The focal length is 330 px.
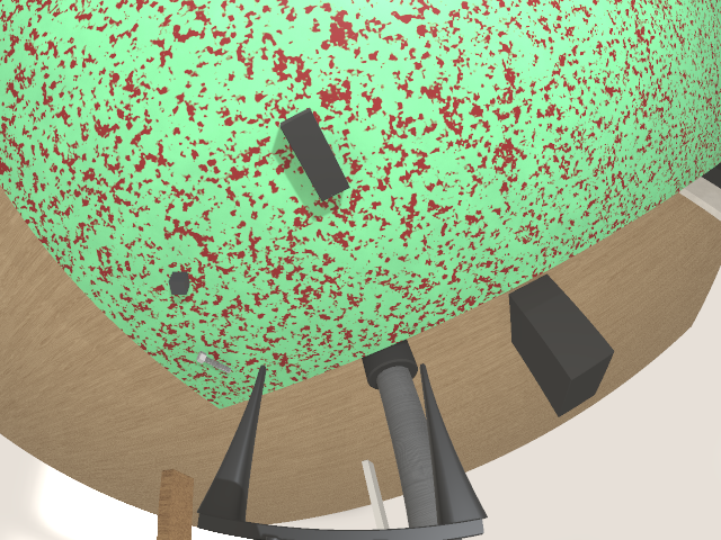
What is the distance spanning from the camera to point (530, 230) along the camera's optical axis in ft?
1.411

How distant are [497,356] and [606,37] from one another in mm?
1976

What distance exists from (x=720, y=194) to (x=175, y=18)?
112.62 inches

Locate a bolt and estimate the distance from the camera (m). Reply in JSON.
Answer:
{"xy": [212, 362], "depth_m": 0.449}

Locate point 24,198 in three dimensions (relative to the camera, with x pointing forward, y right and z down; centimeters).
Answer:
(24.6, -42.6, -9.1)

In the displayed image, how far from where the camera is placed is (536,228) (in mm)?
431

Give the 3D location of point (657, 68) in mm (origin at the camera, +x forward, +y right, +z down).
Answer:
(292, 477, -325)

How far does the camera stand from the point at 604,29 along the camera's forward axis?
259mm

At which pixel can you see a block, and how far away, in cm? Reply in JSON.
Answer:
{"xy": [314, 154], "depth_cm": 29.1}

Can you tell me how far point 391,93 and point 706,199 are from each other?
98.17 inches

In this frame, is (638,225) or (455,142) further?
(638,225)

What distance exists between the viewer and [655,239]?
1.673 metres

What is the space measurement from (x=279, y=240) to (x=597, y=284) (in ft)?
7.182

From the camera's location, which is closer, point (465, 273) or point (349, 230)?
point (349, 230)

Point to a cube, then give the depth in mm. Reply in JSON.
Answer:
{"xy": [179, 282], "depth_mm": 348}

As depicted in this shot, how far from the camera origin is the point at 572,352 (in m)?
1.211

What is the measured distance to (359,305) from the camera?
44.9cm

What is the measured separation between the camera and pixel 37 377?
133.4cm

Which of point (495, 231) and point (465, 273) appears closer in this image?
point (495, 231)

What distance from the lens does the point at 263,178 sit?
320 millimetres
